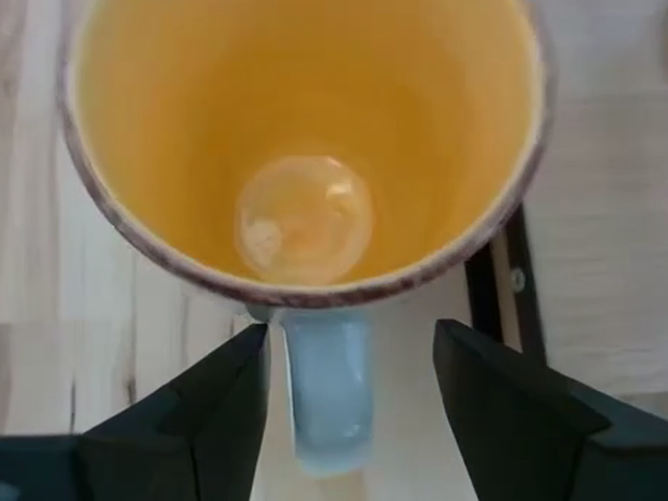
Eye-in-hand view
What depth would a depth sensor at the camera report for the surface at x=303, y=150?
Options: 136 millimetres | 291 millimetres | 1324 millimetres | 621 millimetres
136 millimetres
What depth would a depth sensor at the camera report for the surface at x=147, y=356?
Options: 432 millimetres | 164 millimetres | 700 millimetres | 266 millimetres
164 millimetres
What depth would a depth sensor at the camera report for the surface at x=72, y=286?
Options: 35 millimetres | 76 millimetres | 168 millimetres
168 millimetres
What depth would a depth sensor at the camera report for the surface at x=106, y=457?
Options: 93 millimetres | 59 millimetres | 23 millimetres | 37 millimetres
37 millimetres
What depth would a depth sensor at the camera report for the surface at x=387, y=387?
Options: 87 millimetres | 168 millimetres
168 millimetres
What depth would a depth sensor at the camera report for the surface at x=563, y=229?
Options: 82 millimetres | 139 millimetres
139 millimetres
